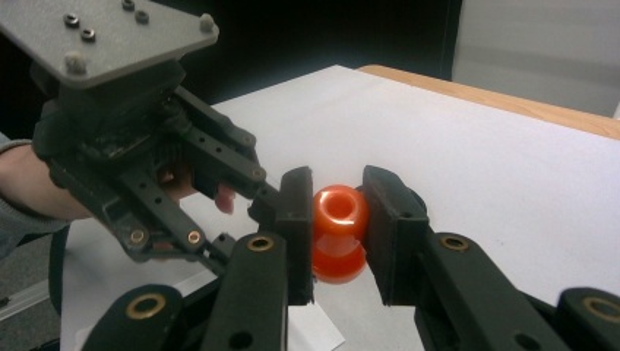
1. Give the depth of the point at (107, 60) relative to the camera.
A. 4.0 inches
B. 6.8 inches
A.
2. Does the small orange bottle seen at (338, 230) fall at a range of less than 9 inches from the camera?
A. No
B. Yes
B.
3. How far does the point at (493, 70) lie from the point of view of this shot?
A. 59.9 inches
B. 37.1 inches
A.
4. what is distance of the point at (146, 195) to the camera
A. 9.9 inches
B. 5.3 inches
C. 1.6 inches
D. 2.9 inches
B.
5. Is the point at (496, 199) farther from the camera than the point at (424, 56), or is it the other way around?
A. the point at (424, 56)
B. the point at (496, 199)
A.
